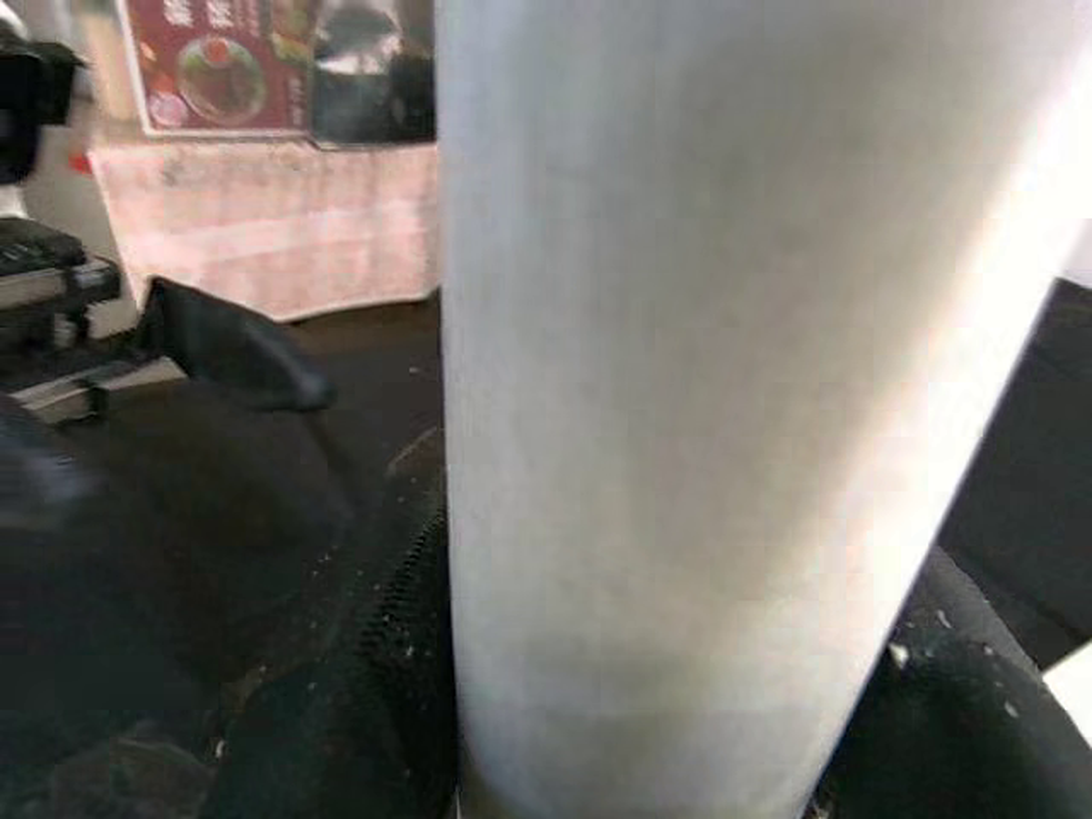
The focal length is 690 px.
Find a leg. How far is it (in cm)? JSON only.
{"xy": [681, 391], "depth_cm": 4.7}
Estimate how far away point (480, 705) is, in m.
0.060
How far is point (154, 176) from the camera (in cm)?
63.8
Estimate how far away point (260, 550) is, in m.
0.281
